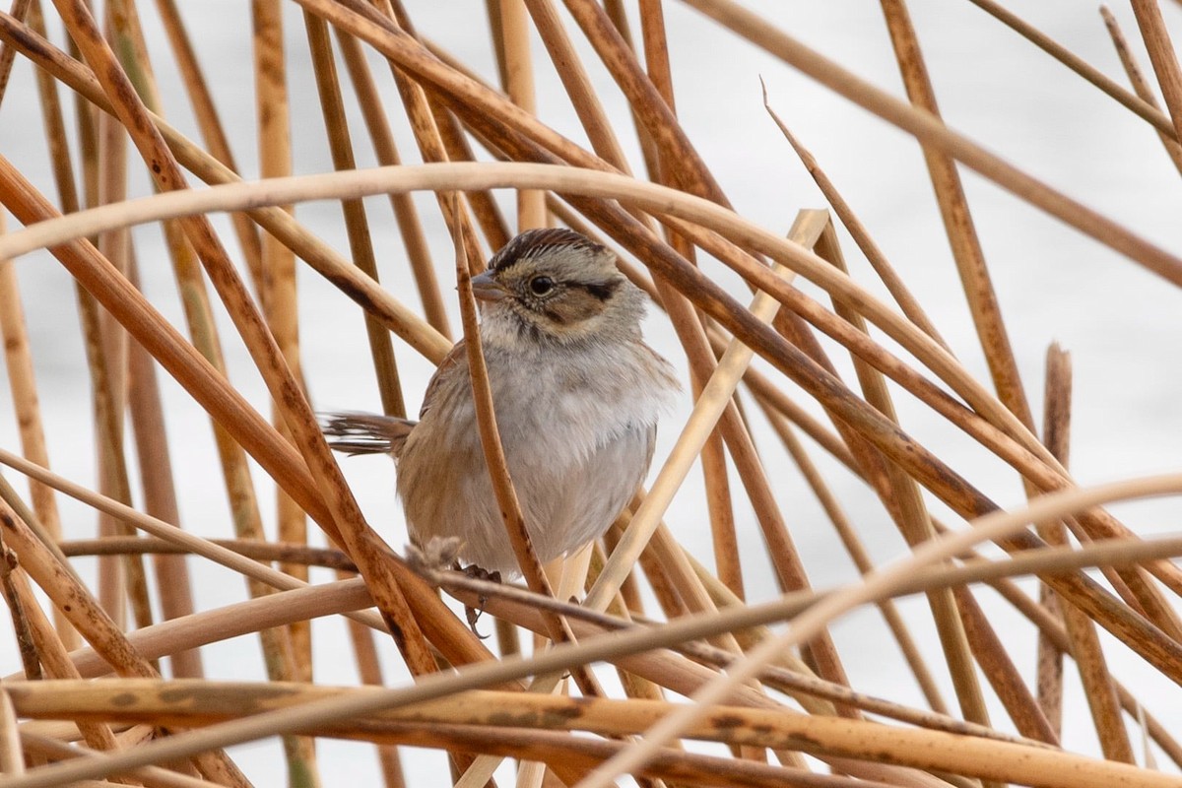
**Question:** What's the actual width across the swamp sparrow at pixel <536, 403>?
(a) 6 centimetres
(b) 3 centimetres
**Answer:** a

